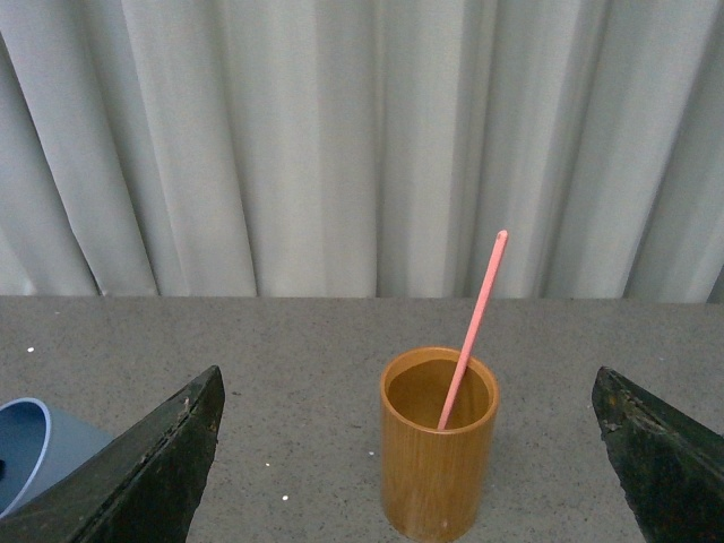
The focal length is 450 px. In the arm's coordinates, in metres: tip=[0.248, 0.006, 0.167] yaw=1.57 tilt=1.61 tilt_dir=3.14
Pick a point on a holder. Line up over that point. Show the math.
Holder: at (439, 464)
Where the gripper would land: below the picture
Offset right in the picture: about 0.037 m
Offset up in the picture: about 0.121 m
Picture right, in the arm's axes = (cos(yaw), sin(yaw)) = (cos(1.57), sin(1.57)) = (0.001, 1.000)
Picture up, in the arm's axes = (-sin(yaw), cos(yaw)) = (-1.000, 0.001)
Move = offset right * picture right + offset up * picture up = 0.037 * (0.001, 1.000) + 0.121 * (-1.000, 0.001) = (-0.121, 0.037) m
New position = tip + move = (0.248, 0.006) + (-0.121, 0.037) = (0.127, 0.043) m
Length of the move = sqrt((-0.121)^2 + 0.037^2) = 0.127 m
Lined up already (within 0.02 m)? 0.127 >= 0.02, so no
